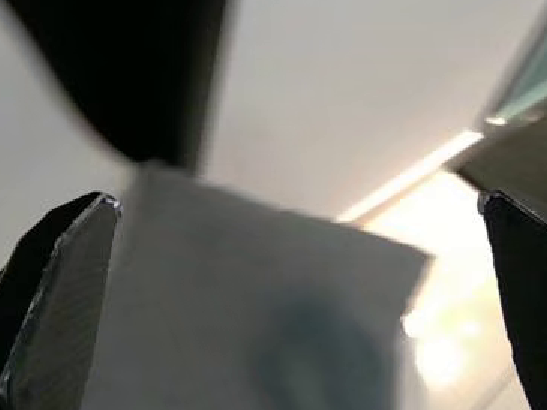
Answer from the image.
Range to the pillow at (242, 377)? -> 43.3 cm
